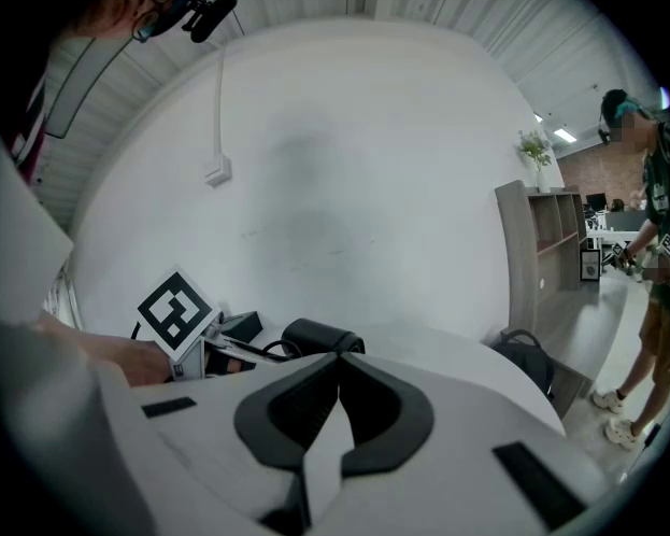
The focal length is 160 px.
Question: please estimate depth for the spot at pixel (275, 274)
Answer: 0.491 meters.

Question: How far away does the spot at pixel (314, 281) sit from the point where this was shot?
Answer: 0.490 meters.

Question: From the camera, how far is the spot at pixel (338, 263)?
Answer: 0.483 meters.

Question: Say the depth of the spot at pixel (347, 212).
Answer: 0.470 meters.

Question: What's the distance from my viewpoint to the spot at pixel (252, 152)?
Answer: 0.458 meters.

Question: Are the camera and the spot at pixel (264, 168) separated by more than 1.1 meters? Reply YES or NO.
Answer: NO.

Question: Camera distance of the spot at pixel (390, 310)?
Answer: 0.492 meters.

